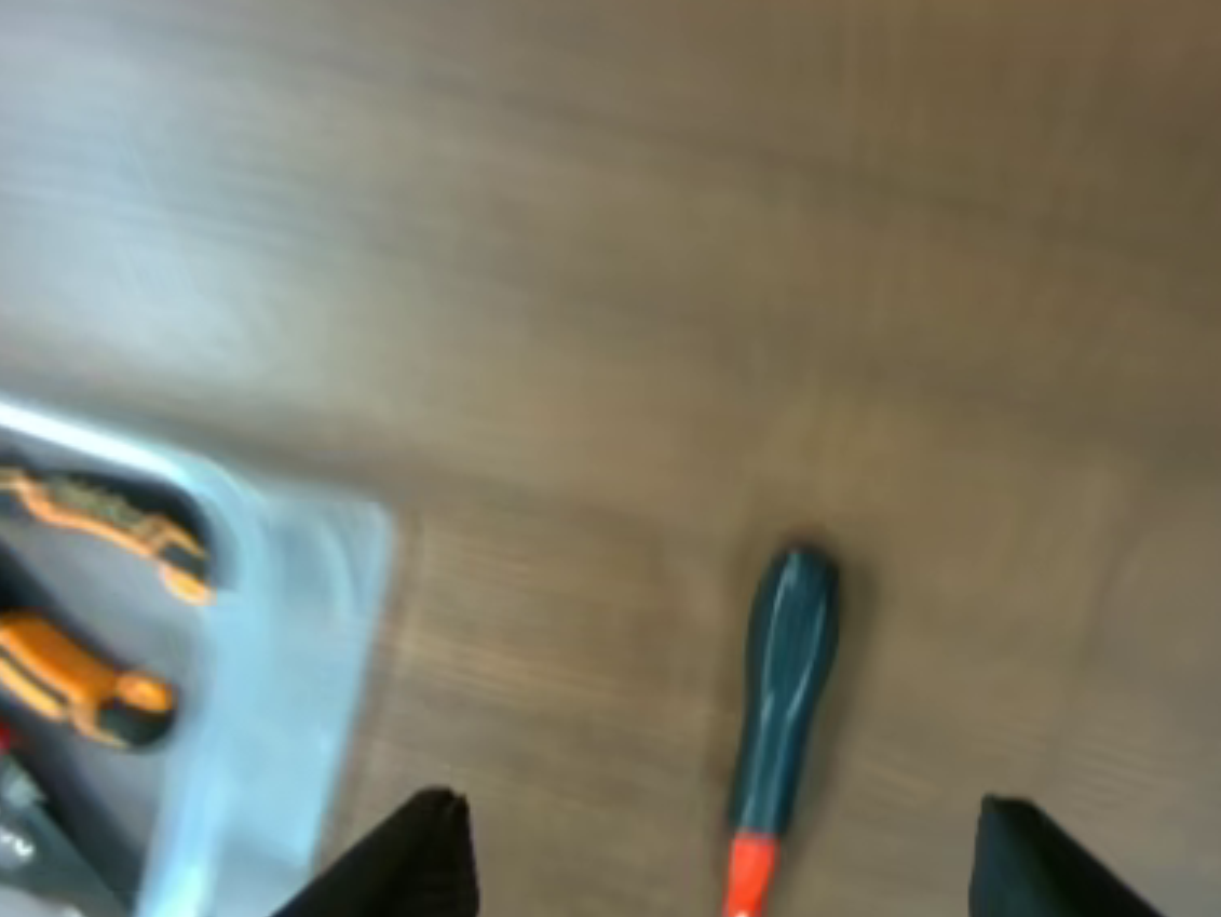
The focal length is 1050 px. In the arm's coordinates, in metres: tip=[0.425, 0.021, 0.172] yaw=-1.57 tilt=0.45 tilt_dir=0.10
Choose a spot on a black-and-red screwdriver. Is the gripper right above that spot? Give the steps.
Black-and-red screwdriver: at (795, 594)
Where the gripper would land: (758, 607)
Gap right in the image ≈ 0.009 m
Gap up in the image ≈ 0.004 m
Image right, in the arm's axes = (cos(yaw), sin(yaw)) = (cos(-1.57), sin(-1.57)) = (0.001, -1.000)
Image up, in the arm's axes = (-sin(yaw), cos(yaw)) = (1.000, 0.001)
Move = gap right × image right + gap up × image up = 0.009 × (0.001, -1.000) + 0.004 × (1.000, 0.001) = (0.004, -0.009) m
New position = tip + move = (0.425, 0.021) + (0.004, -0.009) = (0.429, 0.012) m
Distance to move = √(0.004² + (-0.009)²) = 0.010 m
Lined up (within 0.02 m)? 0.010 < 0.02, so yes
